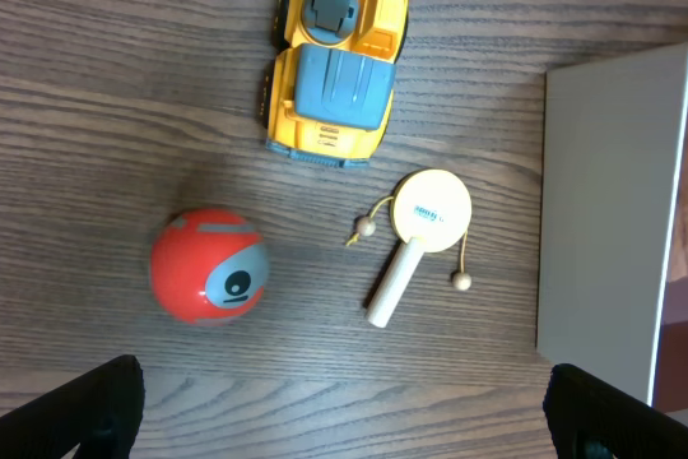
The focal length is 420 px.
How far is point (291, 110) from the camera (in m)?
0.18
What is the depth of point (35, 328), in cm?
23.1
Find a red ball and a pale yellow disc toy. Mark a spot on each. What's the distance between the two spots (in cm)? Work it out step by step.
Red ball: at (208, 259), depth ~ 18.5 cm
Pale yellow disc toy: at (431, 208), depth ~ 24.8 cm
Difference across the image ~ 11.5 cm
Depth difference = 24.8 - 18.5 = 6.3 cm
Straight-line distance = sqrt(difference across the image**2 + depth difference**2) = sqrt(11.5**2 + 6.3**2) = 13.1 cm
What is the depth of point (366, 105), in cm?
17.1
